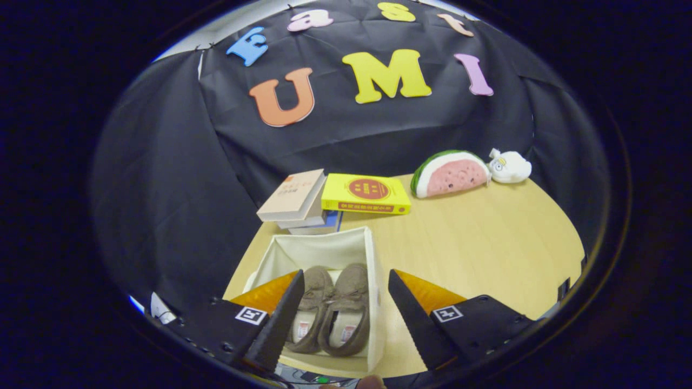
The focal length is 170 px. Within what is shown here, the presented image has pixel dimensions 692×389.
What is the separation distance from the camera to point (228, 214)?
29.36 inches

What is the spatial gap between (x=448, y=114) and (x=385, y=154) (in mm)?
397

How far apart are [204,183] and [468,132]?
1352mm

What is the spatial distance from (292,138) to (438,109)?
0.709 m

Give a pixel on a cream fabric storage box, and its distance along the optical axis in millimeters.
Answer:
[373, 254], 233 millimeters

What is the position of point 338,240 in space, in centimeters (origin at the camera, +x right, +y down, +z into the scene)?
(-2.2, 8.7, 29.2)

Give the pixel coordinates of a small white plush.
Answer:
(509, 166)

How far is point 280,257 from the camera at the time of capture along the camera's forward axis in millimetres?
311

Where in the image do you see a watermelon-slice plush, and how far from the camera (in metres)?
(451, 174), 0.486 metres

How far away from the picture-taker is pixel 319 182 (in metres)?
0.604

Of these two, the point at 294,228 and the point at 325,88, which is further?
the point at 325,88

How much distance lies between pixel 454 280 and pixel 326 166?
2.437ft

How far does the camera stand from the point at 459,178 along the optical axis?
48.5 centimetres

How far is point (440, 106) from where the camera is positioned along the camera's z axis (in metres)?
0.614

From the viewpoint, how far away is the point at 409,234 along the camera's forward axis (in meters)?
0.428

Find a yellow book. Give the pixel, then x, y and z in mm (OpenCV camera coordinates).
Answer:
[366,193], at (46, -11, 514)

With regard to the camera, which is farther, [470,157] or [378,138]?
[378,138]

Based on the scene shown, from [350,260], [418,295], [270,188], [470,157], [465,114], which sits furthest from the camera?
[270,188]

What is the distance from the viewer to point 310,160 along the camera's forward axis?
2.670 ft

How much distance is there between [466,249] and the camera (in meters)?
0.331

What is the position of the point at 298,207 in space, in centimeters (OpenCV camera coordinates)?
(-14.3, 3.2, 46.2)
